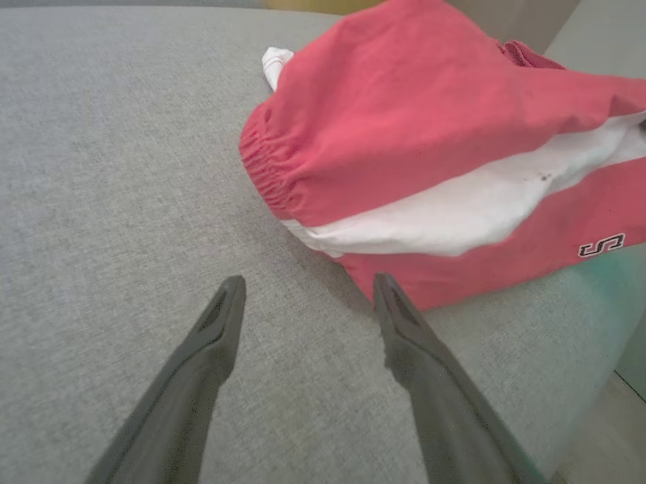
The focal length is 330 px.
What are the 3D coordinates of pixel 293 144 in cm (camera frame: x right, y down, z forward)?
(-1.1, -3.5, 12.0)

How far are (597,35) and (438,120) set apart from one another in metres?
0.900

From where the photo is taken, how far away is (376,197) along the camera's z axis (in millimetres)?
129

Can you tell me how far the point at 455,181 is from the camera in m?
0.142

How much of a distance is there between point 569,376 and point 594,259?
0.379ft

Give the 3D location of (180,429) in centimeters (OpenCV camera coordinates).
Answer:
(-2.7, 3.5, 5.8)

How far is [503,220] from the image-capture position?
0.452 ft

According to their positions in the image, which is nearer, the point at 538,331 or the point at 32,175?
the point at 32,175

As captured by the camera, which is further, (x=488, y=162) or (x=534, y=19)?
(x=534, y=19)

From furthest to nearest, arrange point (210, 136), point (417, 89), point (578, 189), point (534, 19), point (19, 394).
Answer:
point (534, 19)
point (578, 189)
point (210, 136)
point (417, 89)
point (19, 394)

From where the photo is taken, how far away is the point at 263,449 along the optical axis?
107 millimetres

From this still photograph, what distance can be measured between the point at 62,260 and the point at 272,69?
0.186 m

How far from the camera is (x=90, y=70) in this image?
19.4 centimetres

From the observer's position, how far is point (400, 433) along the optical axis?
128 millimetres

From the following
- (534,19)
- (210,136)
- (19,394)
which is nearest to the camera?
(19,394)

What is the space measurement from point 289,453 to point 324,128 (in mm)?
116

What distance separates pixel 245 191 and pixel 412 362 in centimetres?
12.1

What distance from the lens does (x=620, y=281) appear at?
0.260 m

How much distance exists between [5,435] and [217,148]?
14.7cm

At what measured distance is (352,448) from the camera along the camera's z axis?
0.388 feet

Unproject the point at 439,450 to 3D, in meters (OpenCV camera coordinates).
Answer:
(0.023, 0.040, 0.062)

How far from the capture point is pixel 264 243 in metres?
0.152

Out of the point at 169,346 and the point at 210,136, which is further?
the point at 210,136
